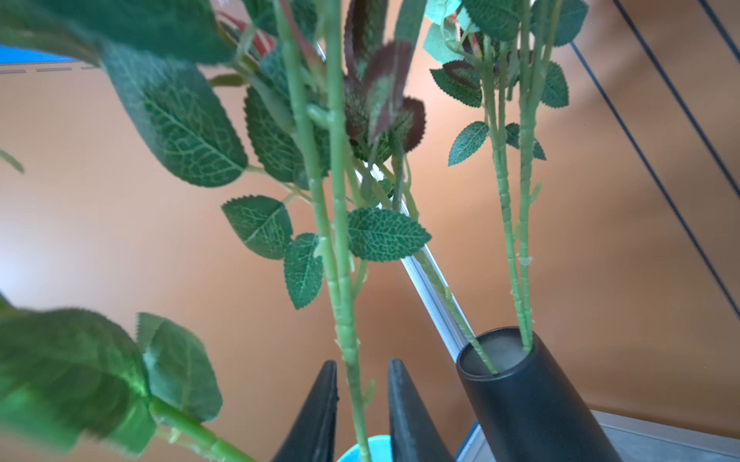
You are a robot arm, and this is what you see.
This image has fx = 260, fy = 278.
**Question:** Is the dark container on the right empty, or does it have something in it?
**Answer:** Has stems in it

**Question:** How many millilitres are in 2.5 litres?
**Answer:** 2500 millilitres

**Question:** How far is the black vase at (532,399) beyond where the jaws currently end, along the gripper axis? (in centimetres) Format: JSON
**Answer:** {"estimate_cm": 5.1}

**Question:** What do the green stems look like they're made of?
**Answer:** Plastic, like artificial flowers

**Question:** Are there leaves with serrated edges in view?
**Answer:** Yes, several of the green leaves have serrated edges.

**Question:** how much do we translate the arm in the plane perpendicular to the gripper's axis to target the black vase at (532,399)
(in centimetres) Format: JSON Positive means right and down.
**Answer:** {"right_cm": 12.0, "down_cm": 9.7}

